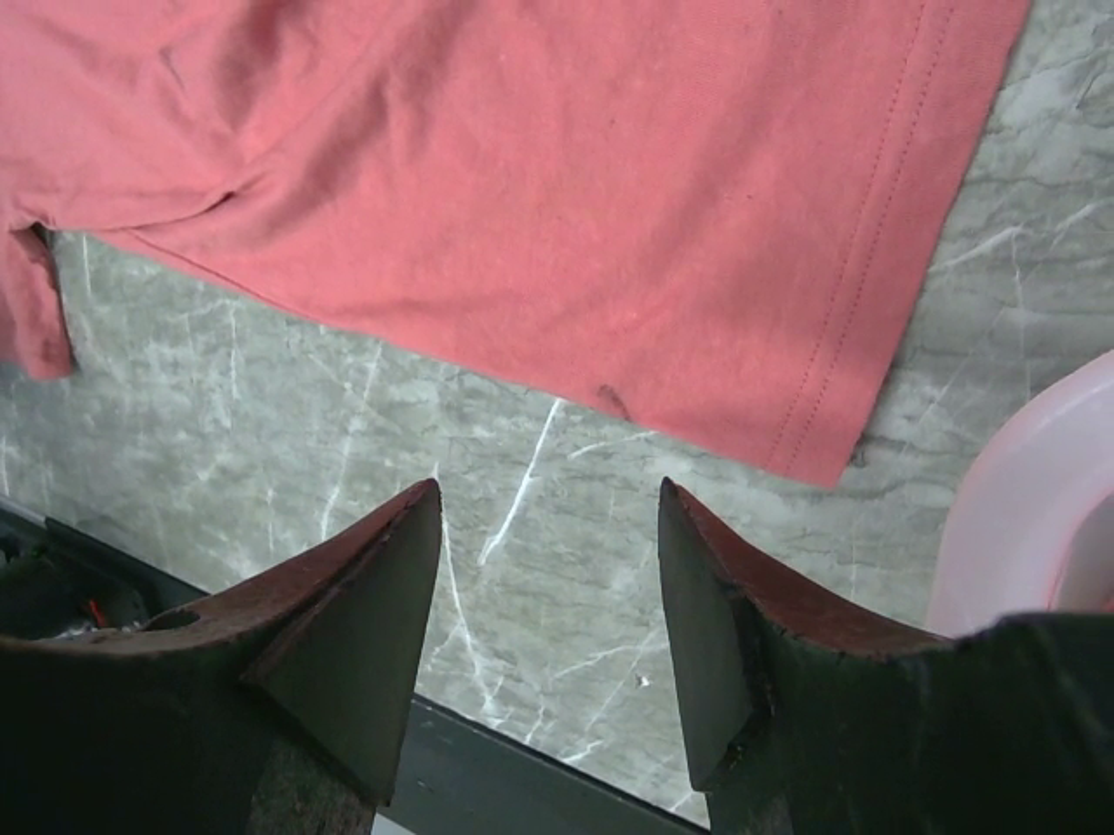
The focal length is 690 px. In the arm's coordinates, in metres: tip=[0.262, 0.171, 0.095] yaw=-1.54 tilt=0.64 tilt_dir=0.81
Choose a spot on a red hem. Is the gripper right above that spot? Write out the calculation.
Red hem: at (843, 310)
Spot straight below the gripper: (681, 373)
Gap right in the image ≈ 0.045 m
Gap up in the image ≈ 0.027 m
Image right, in the arm's axes = (cos(yaw), sin(yaw)) = (cos(-1.54), sin(-1.54)) = (0.031, -1.000)
Image up, in the arm's axes = (-sin(yaw), cos(yaw)) = (1.000, 0.031)
Move = gap right * image right + gap up * image up = 0.045 * (0.031, -1.000) + 0.027 * (1.000, 0.031) = (0.028, -0.044) m
Goal = tip + move = (0.262, 0.171) + (0.028, -0.044) = (0.290, 0.127) m
Distance to move = sqrt(0.028^2 + (-0.044)^2) = 0.052 m
Lined up (within 0.02 m)? 0.052 >= 0.02, so no
